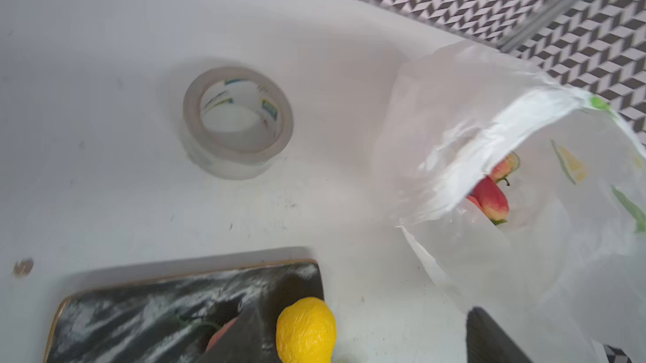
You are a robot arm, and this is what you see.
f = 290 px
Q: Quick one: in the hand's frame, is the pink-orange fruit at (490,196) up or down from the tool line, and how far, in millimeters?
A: down by 163
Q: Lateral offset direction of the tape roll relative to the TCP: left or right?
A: left
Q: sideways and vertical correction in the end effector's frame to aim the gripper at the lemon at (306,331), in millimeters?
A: left by 37, then down by 151
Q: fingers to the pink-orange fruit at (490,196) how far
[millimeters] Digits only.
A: 398
